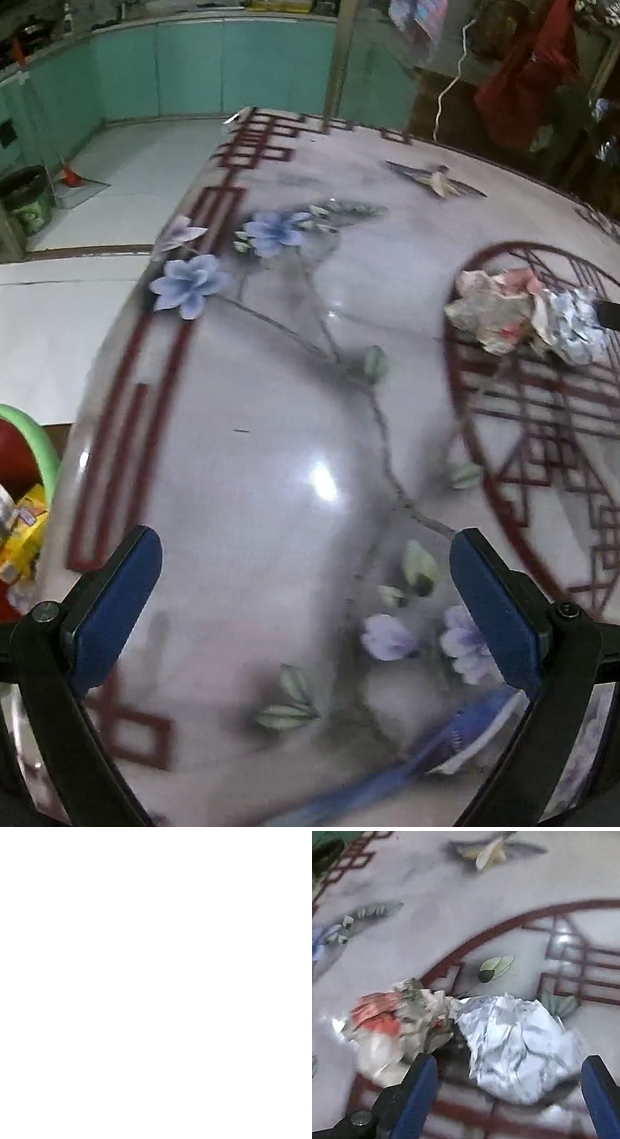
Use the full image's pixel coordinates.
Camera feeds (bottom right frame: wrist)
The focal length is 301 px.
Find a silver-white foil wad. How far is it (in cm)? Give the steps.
Pixel: (522, 1048)
Edges: (505, 993), (539, 1100)
Span in pixels = √((539 - 505)² + (1100 - 993)²) = 112 px
Real span ≈ 6.4 cm
Distance = focal length · real span / span in pixels = 301 · 6.4 / 112 = 17.2 cm
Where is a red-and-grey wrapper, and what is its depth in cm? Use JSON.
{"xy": [395, 1026], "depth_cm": 16.1}
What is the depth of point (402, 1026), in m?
0.163
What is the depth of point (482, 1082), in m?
0.167
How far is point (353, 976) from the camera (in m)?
0.264
